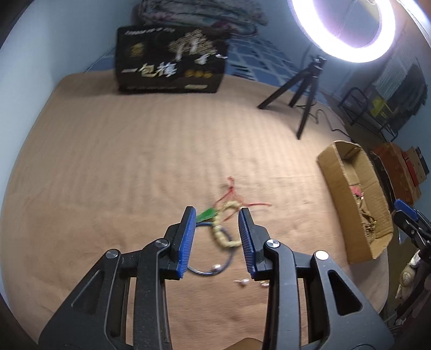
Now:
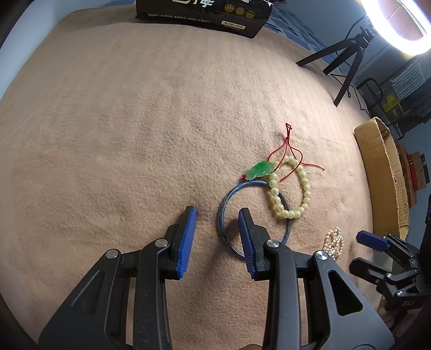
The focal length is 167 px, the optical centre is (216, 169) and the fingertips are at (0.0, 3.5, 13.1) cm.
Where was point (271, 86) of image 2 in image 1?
[223, 143]
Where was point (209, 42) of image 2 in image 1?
[175, 110]
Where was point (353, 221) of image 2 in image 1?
[310, 243]
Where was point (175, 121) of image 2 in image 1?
[149, 186]
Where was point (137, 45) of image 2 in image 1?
[120, 122]
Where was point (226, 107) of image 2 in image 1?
[183, 172]
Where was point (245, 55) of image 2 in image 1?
[204, 117]
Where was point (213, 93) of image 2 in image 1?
[175, 161]
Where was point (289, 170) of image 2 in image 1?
[232, 211]
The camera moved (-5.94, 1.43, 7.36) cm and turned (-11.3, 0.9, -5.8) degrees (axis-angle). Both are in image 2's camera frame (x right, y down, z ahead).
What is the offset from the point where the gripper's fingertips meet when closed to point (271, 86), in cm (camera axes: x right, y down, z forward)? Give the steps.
In image 1: (223, 143)
Lens distortion: too large to triangulate
Estimated depth: about 20.0 cm
Right of the camera: about 7.6 cm
Down from the camera: about -11.5 cm
Offset = (right, down, depth) - fingertips = (7.6, -11.5, 20.0) - (0.0, 3.5, 13.1) = (7.6, -15.0, 6.9) cm
Between the fingers? no
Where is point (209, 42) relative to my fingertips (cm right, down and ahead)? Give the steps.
In image 1: (175, 110)
Lens distortion: too large to triangulate
Estimated depth: about 20.0 cm
Right of the camera: about -0.9 cm
Down from the camera: about -19.7 cm
Offset = (right, down, depth) - fingertips = (-0.9, -19.7, 20.0) - (0.0, 3.5, 13.1) = (-0.9, -23.2, 6.9) cm
Between the fingers? no
